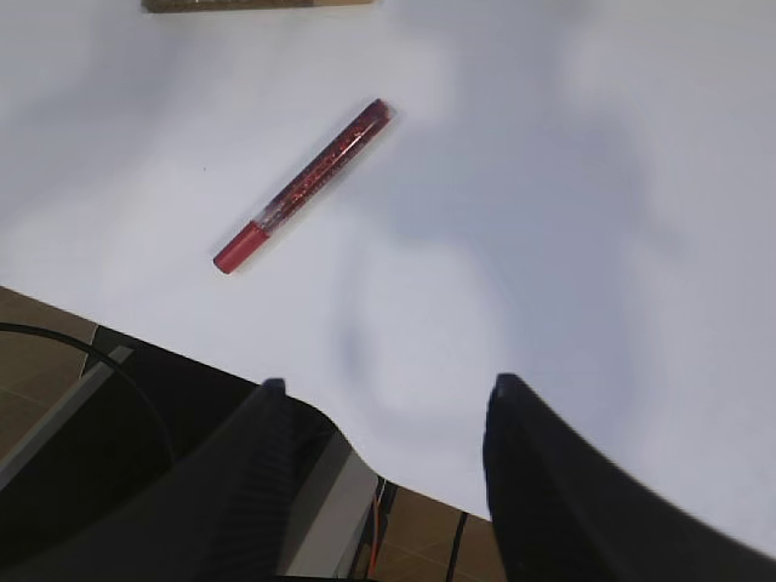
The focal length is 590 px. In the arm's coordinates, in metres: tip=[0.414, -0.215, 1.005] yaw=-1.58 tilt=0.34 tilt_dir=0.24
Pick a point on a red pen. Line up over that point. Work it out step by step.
Red pen: pixel (376, 115)
Going straight down, the gripper lands at: (410, 273)
Gap right in the picture ≈ -0.019 m
Gap up in the picture ≈ 0.088 m
Picture right, in the arm's axes = (cos(yaw), sin(yaw)) = (cos(-1.58), sin(-1.58)) = (-0.009, -1.000)
Picture up, in the arm's axes = (-sin(yaw), cos(yaw)) = (1.000, -0.009)
Move = gap right × picture right + gap up × picture up = -0.019 × (-0.009, -1.000) + 0.088 × (1.000, -0.009) = (0.088, 0.018) m
Target = tip + move = (0.414, -0.215) + (0.088, 0.018) = (0.502, -0.197) m
Length of the move = √(0.088² + 0.018²) = 0.090 m
Already lined up (within 0.02 m)? 0.090 ≥ 0.02, so no
